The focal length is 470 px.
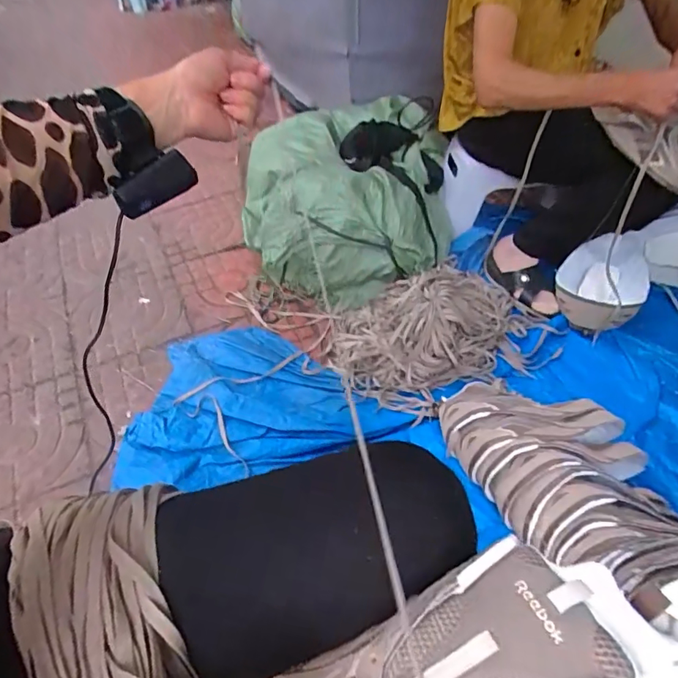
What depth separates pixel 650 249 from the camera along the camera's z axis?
1.123 metres

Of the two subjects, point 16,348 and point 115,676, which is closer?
point 115,676

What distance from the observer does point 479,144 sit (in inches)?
41.16

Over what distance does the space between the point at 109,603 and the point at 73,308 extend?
1.006 metres

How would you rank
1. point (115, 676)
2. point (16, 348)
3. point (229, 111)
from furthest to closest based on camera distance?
point (16, 348) → point (229, 111) → point (115, 676)

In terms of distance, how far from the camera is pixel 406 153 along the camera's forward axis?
121.3 centimetres

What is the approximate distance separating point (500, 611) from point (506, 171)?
3.338ft

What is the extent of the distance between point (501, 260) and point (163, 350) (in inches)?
31.04

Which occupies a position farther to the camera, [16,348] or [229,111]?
[16,348]

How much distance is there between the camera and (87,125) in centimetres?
37.5

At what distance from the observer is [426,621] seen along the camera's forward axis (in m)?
0.272

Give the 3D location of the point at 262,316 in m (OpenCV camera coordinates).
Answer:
(-0.179, -0.052, 1.108)

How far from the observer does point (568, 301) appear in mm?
1011

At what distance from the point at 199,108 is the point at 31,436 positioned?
0.763 metres

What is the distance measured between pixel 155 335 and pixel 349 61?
3.344 feet

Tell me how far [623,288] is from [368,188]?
2.016ft

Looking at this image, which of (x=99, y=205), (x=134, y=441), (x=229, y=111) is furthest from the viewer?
(x=99, y=205)

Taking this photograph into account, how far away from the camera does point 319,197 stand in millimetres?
1050

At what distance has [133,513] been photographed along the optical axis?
0.330 meters

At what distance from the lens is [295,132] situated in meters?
1.204

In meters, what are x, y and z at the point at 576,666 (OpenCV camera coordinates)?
(0.117, 0.161, 0.233)

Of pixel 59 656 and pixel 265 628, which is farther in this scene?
pixel 265 628

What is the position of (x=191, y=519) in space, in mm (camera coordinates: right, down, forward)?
(-107, 131, 342)
